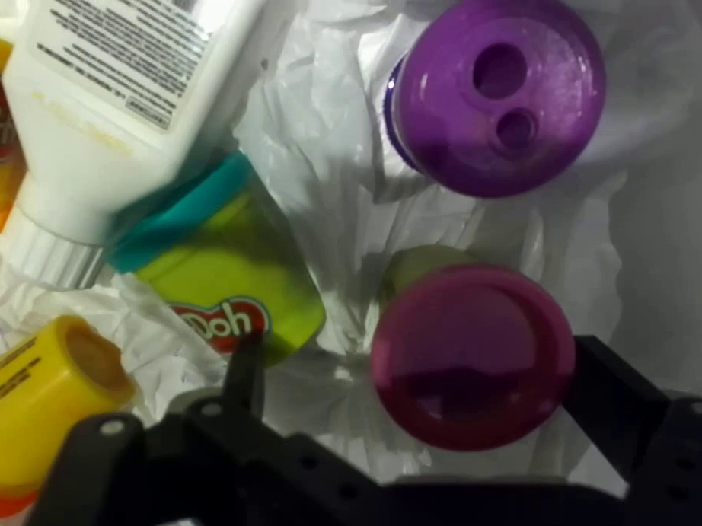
**Question:** Estimate the magenta-lidded tub located at column 475, row 357's real width, not how big it looks in the image.
a: 231 mm
b: 52 mm
c: 110 mm
**Answer:** b

**Question:** What depth would a depth sensor at the camera report for the magenta-lidded tub located at column 475, row 357?
a: 292 mm
b: 148 mm
**Answer:** b

